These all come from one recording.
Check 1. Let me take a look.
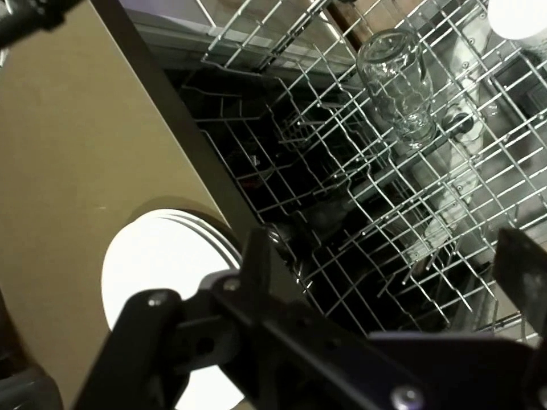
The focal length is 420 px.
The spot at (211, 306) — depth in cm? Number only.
11.4

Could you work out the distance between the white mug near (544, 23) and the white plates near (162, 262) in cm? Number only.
45.0

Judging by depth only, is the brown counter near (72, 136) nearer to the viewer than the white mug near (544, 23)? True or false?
false

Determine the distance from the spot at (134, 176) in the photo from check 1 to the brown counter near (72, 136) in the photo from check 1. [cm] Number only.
10.8

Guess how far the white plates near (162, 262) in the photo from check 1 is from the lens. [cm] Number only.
41.7

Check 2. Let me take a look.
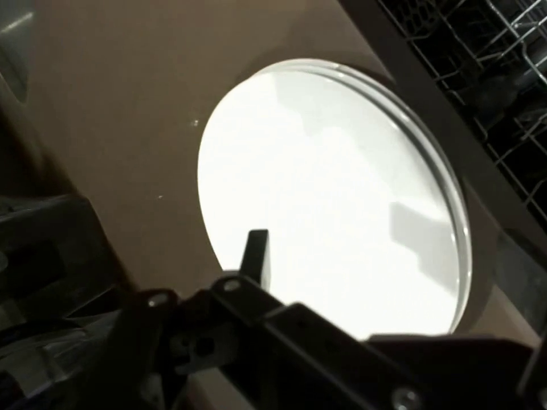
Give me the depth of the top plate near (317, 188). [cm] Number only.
25.8

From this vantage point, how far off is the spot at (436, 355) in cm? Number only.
8.8

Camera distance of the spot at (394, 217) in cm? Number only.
21.6

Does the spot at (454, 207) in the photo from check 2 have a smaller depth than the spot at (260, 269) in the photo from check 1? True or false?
false

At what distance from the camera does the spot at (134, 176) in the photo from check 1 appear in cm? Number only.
45.7

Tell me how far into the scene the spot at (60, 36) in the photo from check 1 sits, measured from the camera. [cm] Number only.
47.7

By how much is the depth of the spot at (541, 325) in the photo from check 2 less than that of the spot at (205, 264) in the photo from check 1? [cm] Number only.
25.5

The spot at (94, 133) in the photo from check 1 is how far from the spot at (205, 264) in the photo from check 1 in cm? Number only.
21.3

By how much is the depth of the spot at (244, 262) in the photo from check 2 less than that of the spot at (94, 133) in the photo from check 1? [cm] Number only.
34.7

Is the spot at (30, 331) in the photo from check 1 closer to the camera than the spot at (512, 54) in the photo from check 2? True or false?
false

